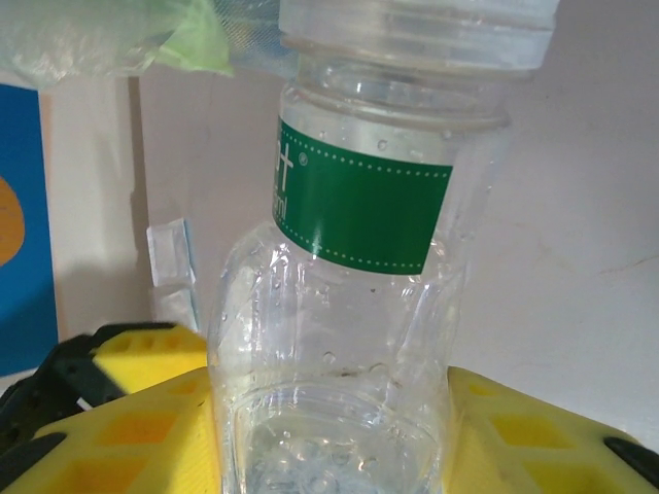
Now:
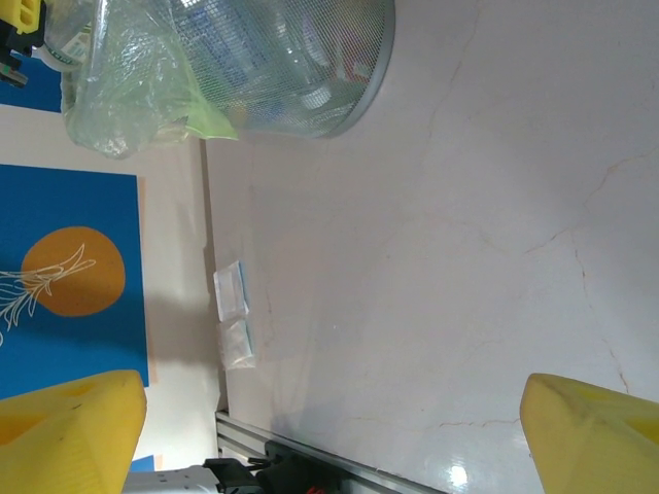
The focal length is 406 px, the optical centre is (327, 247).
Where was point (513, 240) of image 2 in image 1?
[585, 257]
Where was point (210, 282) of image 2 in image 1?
[140, 236]
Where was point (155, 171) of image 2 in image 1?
[66, 87]
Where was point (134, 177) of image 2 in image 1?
[35, 93]
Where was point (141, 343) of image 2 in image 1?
[49, 310]
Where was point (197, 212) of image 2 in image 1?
[122, 148]
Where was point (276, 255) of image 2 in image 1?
[240, 220]
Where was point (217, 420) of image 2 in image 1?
hidden
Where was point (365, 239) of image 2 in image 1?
hidden
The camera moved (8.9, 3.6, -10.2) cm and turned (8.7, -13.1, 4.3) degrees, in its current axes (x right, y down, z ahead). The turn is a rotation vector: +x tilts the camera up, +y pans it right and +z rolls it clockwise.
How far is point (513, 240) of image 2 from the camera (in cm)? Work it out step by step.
Same point in image 1: (585, 257)
Lens distortion: small
With the camera's turn undone = (585, 257) rotated by (-8.7, 13.1, -4.3) degrees = (748, 300)
Shift in x = 748 - 513 = 235 px
Pixels from centre = 748 - 327 = 421 px
Depth = (focal length · move right - pixels from centre · move ahead) / shift = (406 · 8.9 - 421 · (-10.2)) / 235 = (3613.4 - (-4294.2)) / 235 = 7907.6 / 235 = 33.6 cm
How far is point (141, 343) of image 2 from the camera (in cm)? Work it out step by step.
Same point in image 1: (49, 310)
Lens distortion: small
With the camera's turn undone = (49, 310) rotated by (-8.7, 13.1, -4.3) degrees = (168, 380)
Shift in y = 380 - 343 = 37 px
Pixels from centre = 380 - 247 = 133 px
Depth = (focal length · move down - pixels from centre · move ahead) / shift = (406 · 3.6 - 133 · (-10.2)) / 37 = (1461.6 - (-1356.6)) / 37 = 2818.2 / 37 = 76.2 cm
